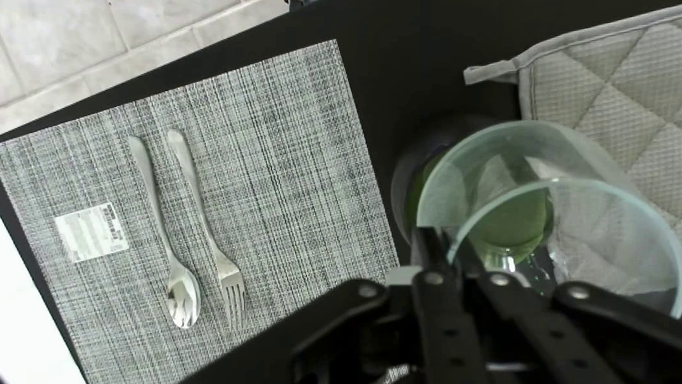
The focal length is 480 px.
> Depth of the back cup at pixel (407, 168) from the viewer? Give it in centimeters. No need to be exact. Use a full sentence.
The back cup at pixel (407, 168) appears at a camera distance of 29 cm.
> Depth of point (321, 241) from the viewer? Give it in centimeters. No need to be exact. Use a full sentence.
Point (321, 241) appears at a camera distance of 41 cm.
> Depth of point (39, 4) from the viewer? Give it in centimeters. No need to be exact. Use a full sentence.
Point (39, 4) appears at a camera distance of 116 cm.
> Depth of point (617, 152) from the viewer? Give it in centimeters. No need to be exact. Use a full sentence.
Point (617, 152) appears at a camera distance of 35 cm.
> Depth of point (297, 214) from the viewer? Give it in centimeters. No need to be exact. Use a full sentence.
Point (297, 214) appears at a camera distance of 41 cm.
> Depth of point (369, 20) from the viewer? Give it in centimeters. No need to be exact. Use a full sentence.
Point (369, 20) appears at a camera distance of 37 cm.
